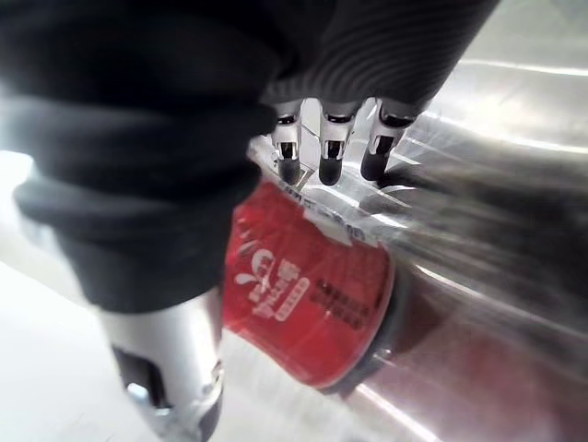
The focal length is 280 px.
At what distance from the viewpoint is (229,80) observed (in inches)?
2.01

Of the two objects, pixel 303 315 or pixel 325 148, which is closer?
pixel 303 315

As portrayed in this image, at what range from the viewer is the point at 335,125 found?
0.149 metres

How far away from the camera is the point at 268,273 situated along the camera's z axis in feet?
0.329

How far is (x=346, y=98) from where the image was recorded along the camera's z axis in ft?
0.293

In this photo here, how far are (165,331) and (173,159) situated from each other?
0.043 m

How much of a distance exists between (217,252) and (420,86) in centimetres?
7.9

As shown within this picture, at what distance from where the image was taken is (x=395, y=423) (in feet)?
0.417

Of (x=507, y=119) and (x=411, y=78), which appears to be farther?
(x=507, y=119)

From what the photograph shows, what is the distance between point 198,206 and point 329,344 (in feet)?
0.232

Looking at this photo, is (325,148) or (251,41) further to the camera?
(325,148)

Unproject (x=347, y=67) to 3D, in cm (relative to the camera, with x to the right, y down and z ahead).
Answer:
(1.4, -4.0, 7.5)

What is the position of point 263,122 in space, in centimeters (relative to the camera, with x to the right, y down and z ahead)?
(-0.7, -2.2, 6.3)

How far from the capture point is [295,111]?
13.8 centimetres

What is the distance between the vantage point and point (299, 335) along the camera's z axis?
99mm

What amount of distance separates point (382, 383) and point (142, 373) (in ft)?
0.356

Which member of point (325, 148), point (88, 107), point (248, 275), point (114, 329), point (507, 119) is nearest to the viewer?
point (88, 107)

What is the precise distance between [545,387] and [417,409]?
57 mm

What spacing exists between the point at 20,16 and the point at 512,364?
19.5 centimetres

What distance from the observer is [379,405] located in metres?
0.129

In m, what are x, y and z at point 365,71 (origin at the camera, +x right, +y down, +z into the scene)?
(0.019, -0.040, 0.078)

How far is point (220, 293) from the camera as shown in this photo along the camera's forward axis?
7.6cm

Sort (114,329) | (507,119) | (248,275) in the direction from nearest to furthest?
(114,329)
(248,275)
(507,119)
